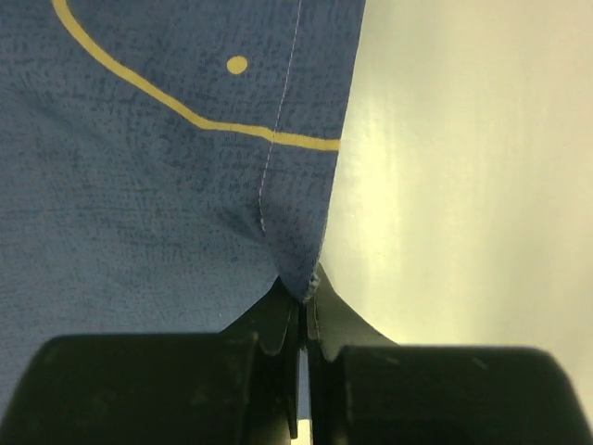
Tell me the distance between the camera and the spot at x=84, y=197. (in cm) Just the number. Answer: 13.5
In this picture, how far from the camera is the spot at x=413, y=314 (cm)? Just the number. Answer: 22.7
Quick one: depth of the spot at x=119, y=217 (cm)? Just the number. Answer: 14.1
Judging from the image, how far is the spot at x=84, y=197 from the spot at x=293, y=95 (cm)? Just the number. Answer: 8.8
The spot at x=477, y=38 — depth (cm)? Just the number. Answer: 16.8
From this vantage point, how far off is the spot at x=293, y=95 (cm)? Just the number. Answer: 13.8
Tell me how far into the scene the spot at x=115, y=224 sits, measured from the camera. (in cm) Just the number. Answer: 14.2
Estimate depth: the spot at x=100, y=256. (in cm) Just the number. Answer: 14.5
